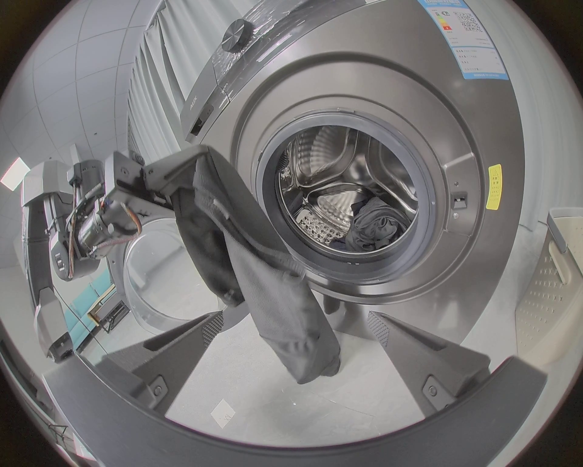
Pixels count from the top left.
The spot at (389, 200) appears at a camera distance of 17 inches.
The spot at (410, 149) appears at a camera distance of 6 inches.
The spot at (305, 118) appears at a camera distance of 7 inches.
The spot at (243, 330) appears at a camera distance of 27 inches.
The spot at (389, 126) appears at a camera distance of 6 inches.
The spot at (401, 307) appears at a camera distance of 11 inches.
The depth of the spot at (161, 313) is 13 inches.
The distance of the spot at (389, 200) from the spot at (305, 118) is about 15 inches.
